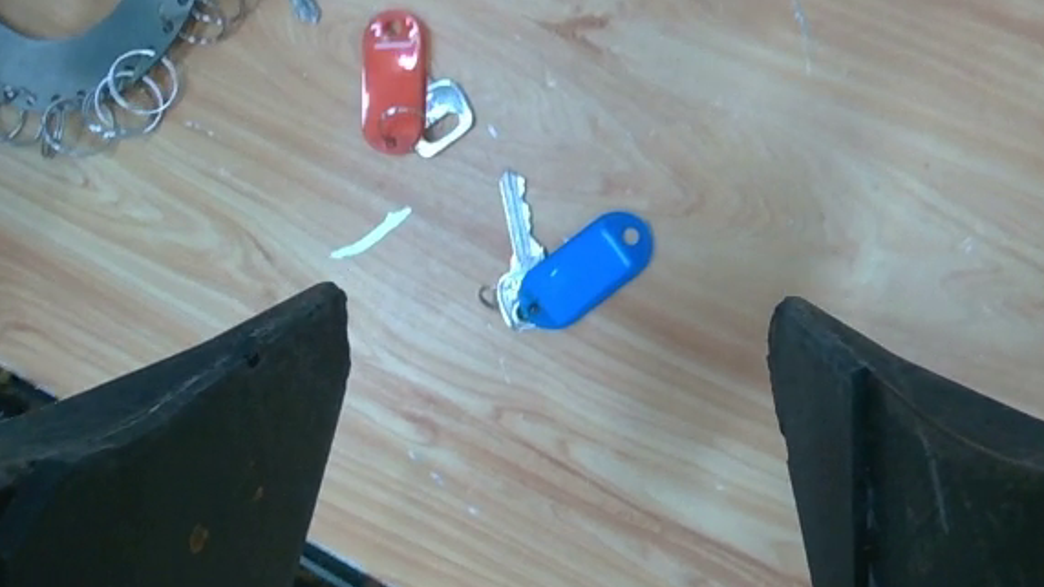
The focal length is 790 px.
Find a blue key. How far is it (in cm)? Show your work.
Position in the image: (576, 277)
Edges: (524, 317), (646, 225)
Span in pixels = sqrt((646 - 524)**2 + (317 - 225)**2) = 153 px
Physical span ~ 5.0 cm
Depth = focal length * physical span / span in pixels = 790 * 5.0 / 153 = 25.8 cm
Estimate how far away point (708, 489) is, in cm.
25.1
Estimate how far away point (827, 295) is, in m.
0.244
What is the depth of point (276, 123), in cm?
27.8
